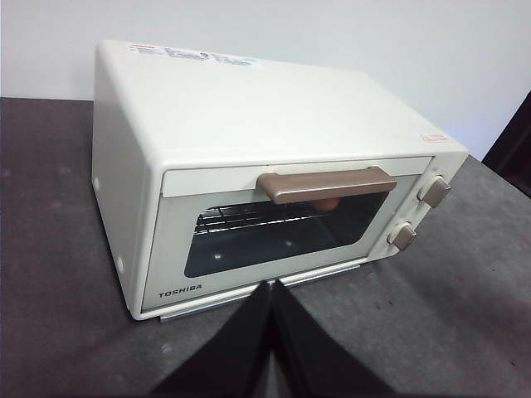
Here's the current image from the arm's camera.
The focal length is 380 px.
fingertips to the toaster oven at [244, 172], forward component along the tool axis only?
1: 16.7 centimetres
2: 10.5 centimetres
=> 1
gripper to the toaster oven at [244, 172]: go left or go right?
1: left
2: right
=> 1
